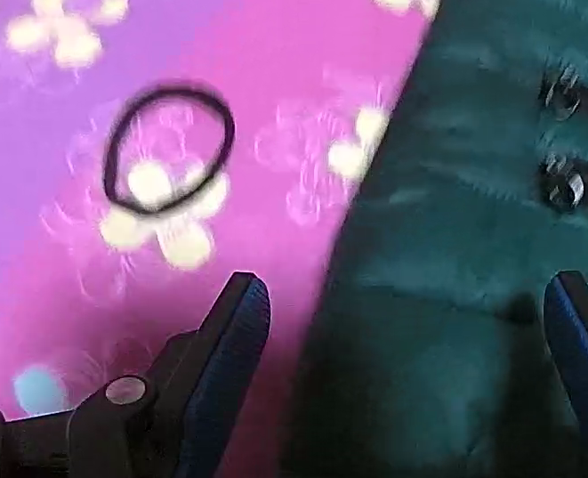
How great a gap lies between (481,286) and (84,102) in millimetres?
138

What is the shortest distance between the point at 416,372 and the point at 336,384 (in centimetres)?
1.8

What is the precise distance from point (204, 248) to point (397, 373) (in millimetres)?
68

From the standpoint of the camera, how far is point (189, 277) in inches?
6.12

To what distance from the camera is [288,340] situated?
0.152 metres

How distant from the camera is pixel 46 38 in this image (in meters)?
0.181

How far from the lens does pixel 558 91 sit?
0.167 metres

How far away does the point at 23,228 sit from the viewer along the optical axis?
0.504 feet

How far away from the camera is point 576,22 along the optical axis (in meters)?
0.184

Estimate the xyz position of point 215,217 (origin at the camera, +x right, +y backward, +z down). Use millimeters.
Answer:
(-23, -163, -6)

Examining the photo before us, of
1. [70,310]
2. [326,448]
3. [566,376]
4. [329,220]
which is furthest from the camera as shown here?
[329,220]

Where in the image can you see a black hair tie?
[167,156]

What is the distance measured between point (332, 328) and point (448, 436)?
0.037 metres

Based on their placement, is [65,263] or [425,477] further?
[65,263]

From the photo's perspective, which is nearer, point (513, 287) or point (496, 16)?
point (513, 287)

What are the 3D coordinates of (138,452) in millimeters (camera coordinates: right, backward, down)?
(-24, -74, 31)

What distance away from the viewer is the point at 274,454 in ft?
0.455

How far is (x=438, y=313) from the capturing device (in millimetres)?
126
